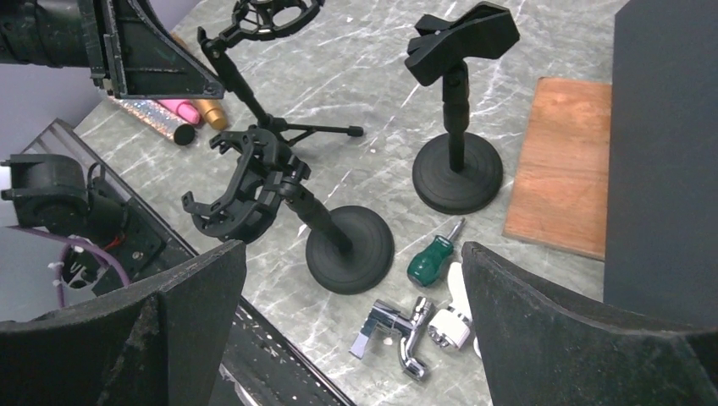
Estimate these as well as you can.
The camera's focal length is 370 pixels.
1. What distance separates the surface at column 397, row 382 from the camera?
0.389 m
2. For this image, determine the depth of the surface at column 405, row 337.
0.387 m
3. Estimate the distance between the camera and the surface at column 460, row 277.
0.396 m
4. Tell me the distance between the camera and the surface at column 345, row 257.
0.437 m
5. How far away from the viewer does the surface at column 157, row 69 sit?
0.310 m
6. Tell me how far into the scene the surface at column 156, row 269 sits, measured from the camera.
0.507 m
